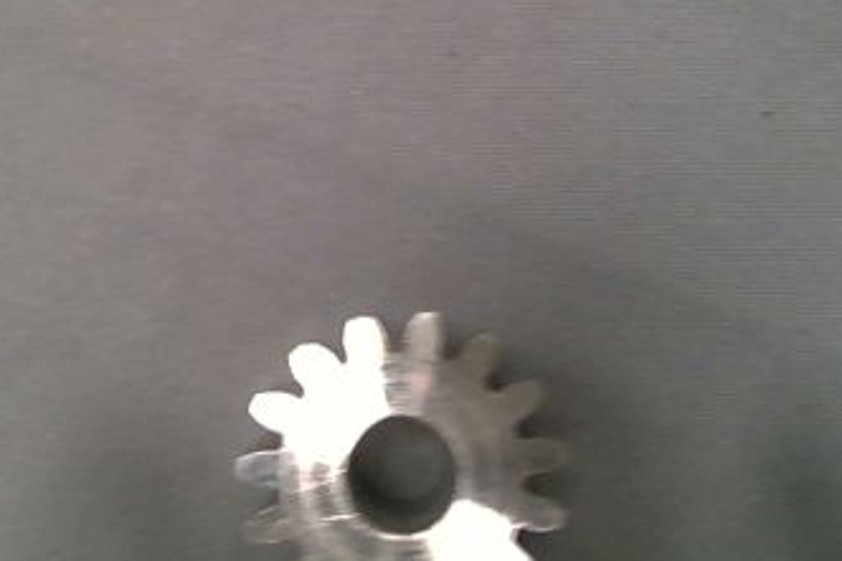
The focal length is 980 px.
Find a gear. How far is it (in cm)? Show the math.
Pixel: (396, 473)
Endpoints: (271, 489), (554, 468)
Apparent span = √((554 − 271)² + (489 − 468)²) = 284 px
True span ≈ 3.9 cm
Distance = focal length × true span / apparent span = 980 × 3.9 / 284 = 13.5 cm
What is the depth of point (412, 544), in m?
0.13
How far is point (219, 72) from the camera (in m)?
0.15
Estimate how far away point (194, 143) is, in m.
0.15
